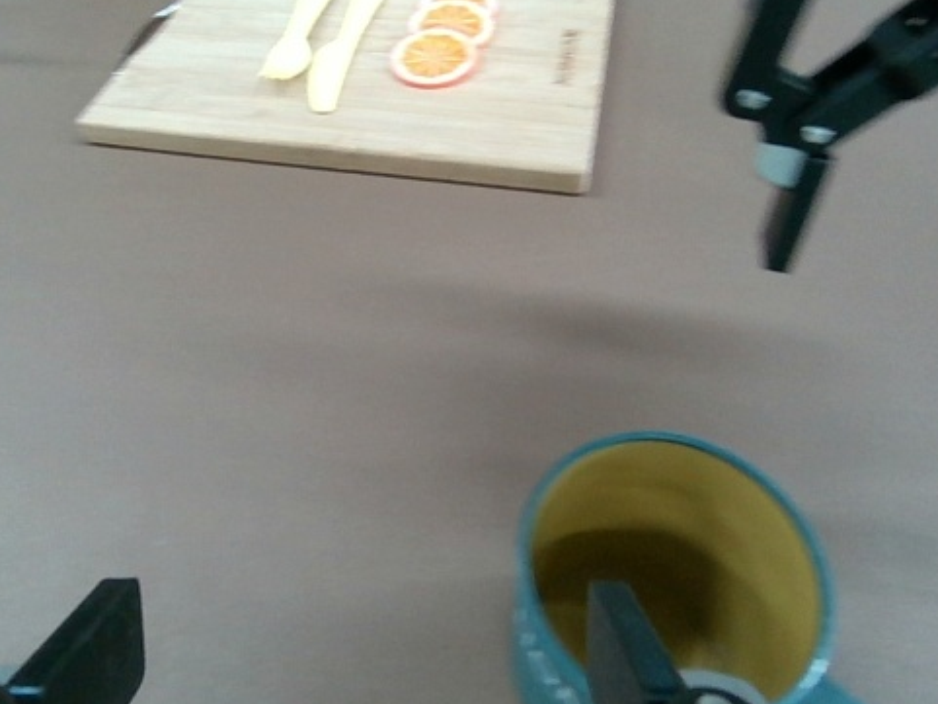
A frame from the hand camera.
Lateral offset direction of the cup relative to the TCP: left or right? right
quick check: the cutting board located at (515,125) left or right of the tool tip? right
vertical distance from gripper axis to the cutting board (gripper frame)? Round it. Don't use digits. up: sixteen centimetres
